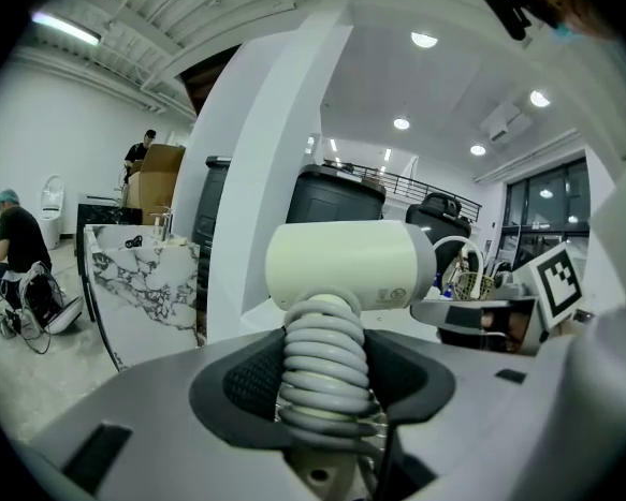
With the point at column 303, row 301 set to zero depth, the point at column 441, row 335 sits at 0.024 metres.
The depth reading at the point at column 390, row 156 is 5.416 metres.
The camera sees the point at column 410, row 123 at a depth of 4.297 metres.
